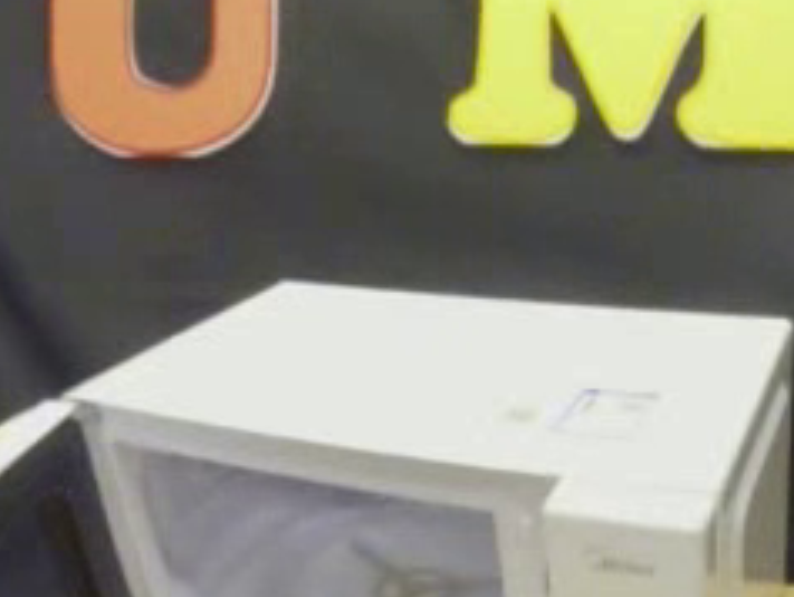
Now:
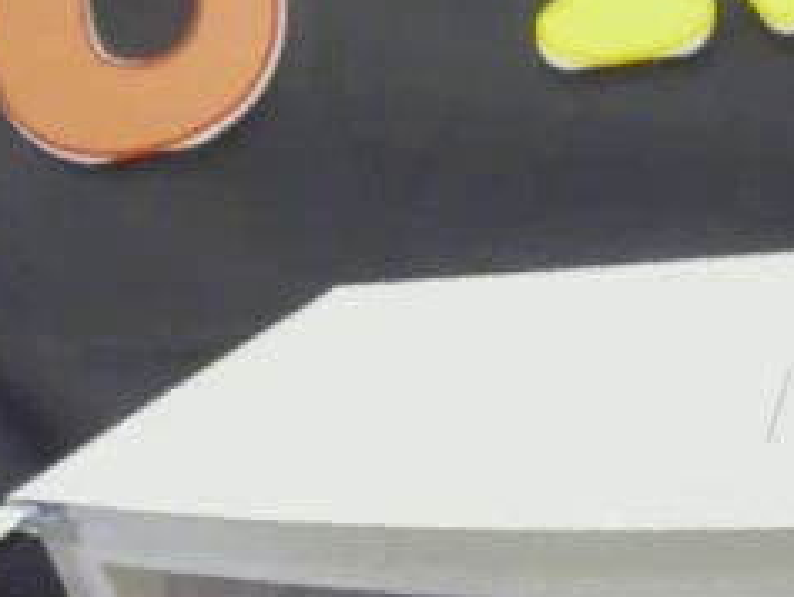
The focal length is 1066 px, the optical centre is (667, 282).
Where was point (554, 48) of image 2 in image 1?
[459, 127]
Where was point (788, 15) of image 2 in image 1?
[627, 127]
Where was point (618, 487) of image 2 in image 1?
[379, 437]
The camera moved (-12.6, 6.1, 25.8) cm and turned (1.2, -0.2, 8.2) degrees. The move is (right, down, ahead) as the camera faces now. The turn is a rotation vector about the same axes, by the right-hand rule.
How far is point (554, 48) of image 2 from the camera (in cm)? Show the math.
Same point in image 1: (459, 127)
Lens distortion: too large to triangulate
Depth by eye ≈ 66.8 cm
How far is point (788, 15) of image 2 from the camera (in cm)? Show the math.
Same point in image 1: (627, 127)
Lens distortion: too large to triangulate
Depth by eye ≈ 64.2 cm
